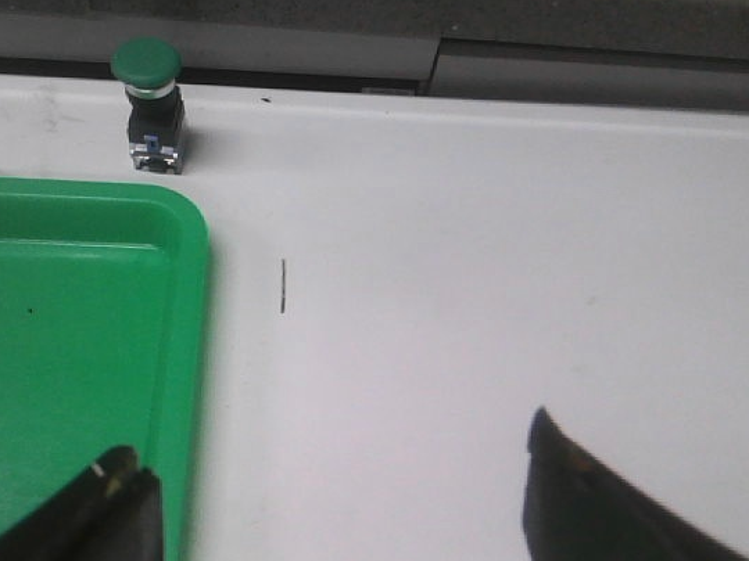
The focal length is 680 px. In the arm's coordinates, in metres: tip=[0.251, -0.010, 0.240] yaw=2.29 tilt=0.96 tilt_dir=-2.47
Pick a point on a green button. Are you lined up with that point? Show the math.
Green button: pixel (144, 63)
Where the gripper would land if lowered straight down: below the picture
Offset right in the picture ≈ -0.093 m
Offset up in the picture ≈ 0.285 m
Picture right, in the arm's axes = (cos(yaw), sin(yaw)) = (cos(2.29), sin(2.29)) = (-0.659, 0.752)
Picture up, in the arm's axes = (-sin(yaw), cos(yaw)) = (-0.752, -0.659)
Move = offset right × picture right + offset up × picture up = -0.093 × (-0.659, 0.752) + 0.285 × (-0.752, -0.659) = (-0.153, -0.258) m
New position = tip + move = (0.251, -0.010) + (-0.153, -0.258) = (0.098, -0.268) m
Distance to move = √((-0.153)² + (-0.258)²) = 0.300 m
Lined up (within 0.02 m)? 0.300 ≥ 0.02, so no
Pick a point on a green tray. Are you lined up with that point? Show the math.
Green tray: pixel (43, 299)
Where the gripper would land if lowered straight down: below the picture
Offset right in the picture ≈ -0.146 m
Offset up in the picture ≈ 0.176 m
Picture right, in the arm's axes = (cos(yaw), sin(yaw)) = (cos(2.29), sin(2.29)) = (-0.659, 0.752)
Picture up, in the arm's axes = (-sin(yaw), cos(yaw)) = (-0.752, -0.659)
Move = offset right × picture right + offset up × picture up = -0.146 × (-0.659, 0.752) + 0.176 × (-0.752, -0.659) = (-0.036, -0.226) m
New position = tip + move = (0.251, -0.010) + (-0.036, -0.226) = (0.215, -0.236) m
Distance to move = √((-0.036)² + (-0.226)²) = 0.229 m
Lined up (within 0.02 m)? 0.229 ≥ 0.02, so no
